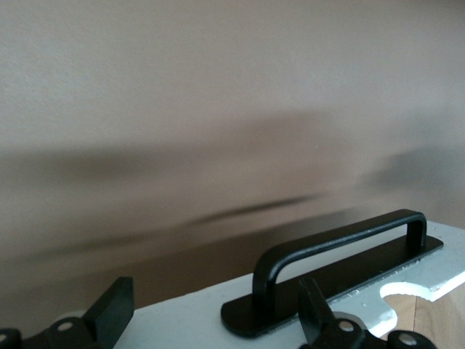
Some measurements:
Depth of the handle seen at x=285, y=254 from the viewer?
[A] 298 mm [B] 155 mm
[B]
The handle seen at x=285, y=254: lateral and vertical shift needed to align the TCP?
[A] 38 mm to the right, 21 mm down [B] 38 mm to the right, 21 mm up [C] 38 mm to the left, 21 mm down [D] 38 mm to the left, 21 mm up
[B]
